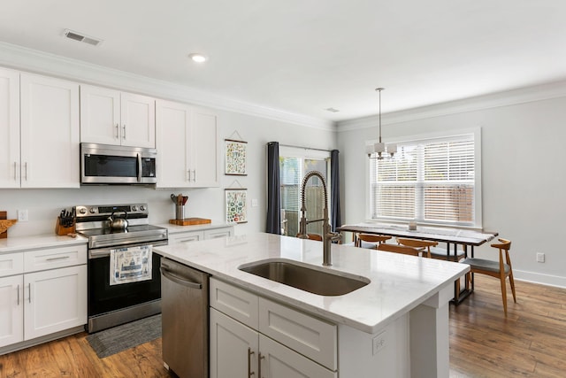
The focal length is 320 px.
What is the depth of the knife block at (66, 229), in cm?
314.7
